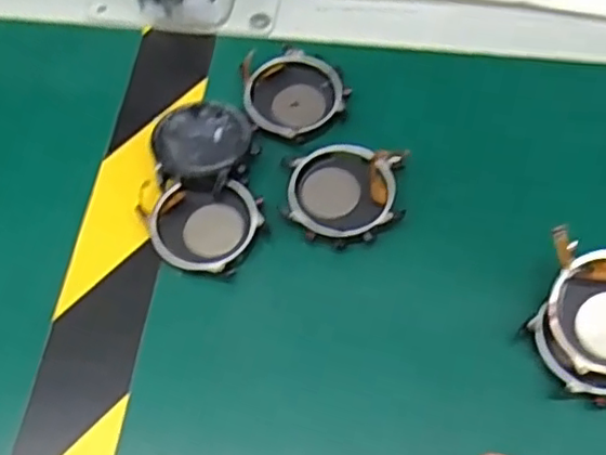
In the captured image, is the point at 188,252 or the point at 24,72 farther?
the point at 24,72

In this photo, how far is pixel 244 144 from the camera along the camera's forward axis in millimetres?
302

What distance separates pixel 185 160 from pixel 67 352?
95 millimetres

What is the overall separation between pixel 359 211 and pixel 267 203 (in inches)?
1.57

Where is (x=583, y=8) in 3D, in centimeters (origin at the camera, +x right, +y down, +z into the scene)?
(14.0, -10.9, 34.4)

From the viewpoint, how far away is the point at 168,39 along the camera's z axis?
0.355m

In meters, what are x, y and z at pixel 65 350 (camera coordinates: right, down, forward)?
(-0.098, 0.051, 0.279)

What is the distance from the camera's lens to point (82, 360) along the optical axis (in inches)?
11.20

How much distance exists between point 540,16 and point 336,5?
0.103 metres

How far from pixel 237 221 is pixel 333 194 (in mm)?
44

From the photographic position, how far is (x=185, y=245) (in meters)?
0.288

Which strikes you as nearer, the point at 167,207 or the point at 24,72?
the point at 167,207

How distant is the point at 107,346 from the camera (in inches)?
11.46

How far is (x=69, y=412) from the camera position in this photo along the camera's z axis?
0.918 ft

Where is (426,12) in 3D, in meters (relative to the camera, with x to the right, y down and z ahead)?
(0.063, -0.109, 0.349)

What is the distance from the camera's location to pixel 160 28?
355 mm

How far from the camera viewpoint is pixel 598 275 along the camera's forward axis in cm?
25.7

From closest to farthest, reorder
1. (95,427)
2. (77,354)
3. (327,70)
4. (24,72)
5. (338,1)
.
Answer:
(95,427)
(77,354)
(327,70)
(338,1)
(24,72)

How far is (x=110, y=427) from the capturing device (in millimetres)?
256

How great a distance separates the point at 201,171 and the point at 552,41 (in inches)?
7.23

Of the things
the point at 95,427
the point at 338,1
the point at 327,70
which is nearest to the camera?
the point at 95,427

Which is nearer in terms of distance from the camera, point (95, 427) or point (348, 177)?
point (95, 427)

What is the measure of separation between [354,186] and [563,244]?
0.089 meters
